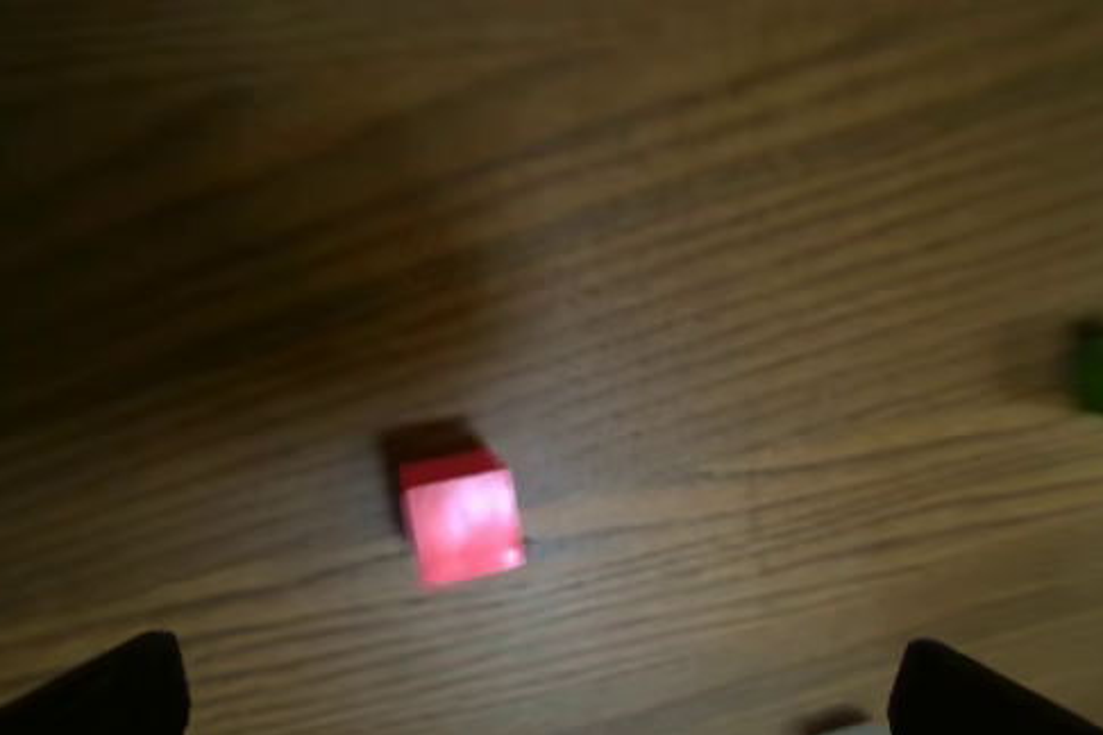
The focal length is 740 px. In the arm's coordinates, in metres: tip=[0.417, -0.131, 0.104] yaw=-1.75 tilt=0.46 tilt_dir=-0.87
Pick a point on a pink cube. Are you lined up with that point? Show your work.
Pink cube: at (459, 513)
Spot straight below the gripper: (444, 517)
Offset right in the picture ≈ 0.004 m
Offset up in the picture ≈ 0.001 m
Picture right, in the arm's axes = (cos(yaw), sin(yaw)) = (cos(-1.75), sin(-1.75)) = (-0.178, -0.984)
Picture up, in the arm's axes = (-sin(yaw), cos(yaw)) = (0.984, -0.178)
Move = offset right × picture right + offset up × picture up = 0.004 × (-0.178, -0.984) + 0.001 × (0.984, -0.178) = (0.000, -0.004) m
New position = tip + move = (0.417, -0.131) + (0.000, -0.004) = (0.417, -0.135) m
Distance to move = √(0.000² + (-0.004)²) = 0.004 m
Lined up (within 0.02 m)? 0.004 < 0.02, so yes
